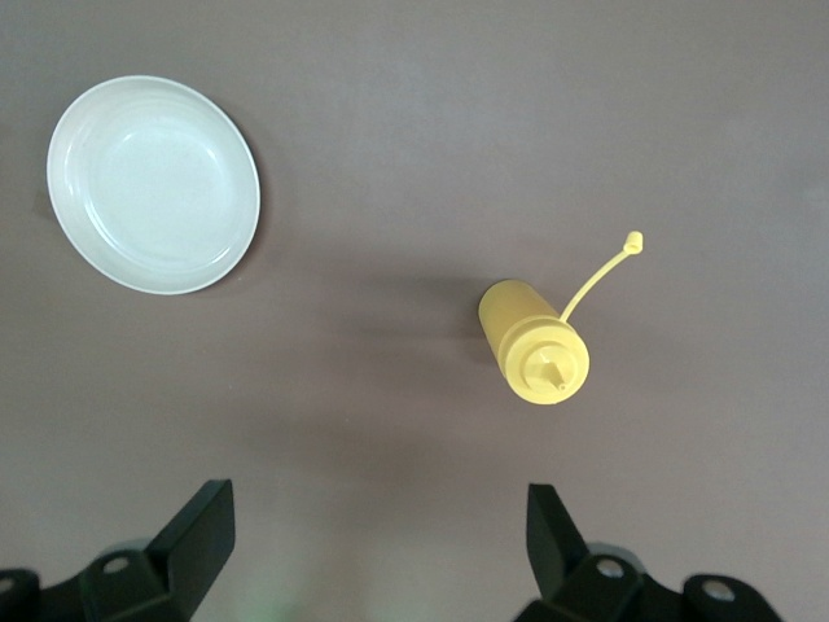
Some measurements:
(1) In the wrist cam, what up/down offset separates the end effector's pointing axis from the yellow bottle in millimetres?
Solution: up by 5 millimetres
(2) Is the yellow bottle on the left or right of the gripper as seen in the photo?
Solution: right
(3) Are the gripper fingertips closer than 300 millimetres to the white plate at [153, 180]? True or false?
Solution: false
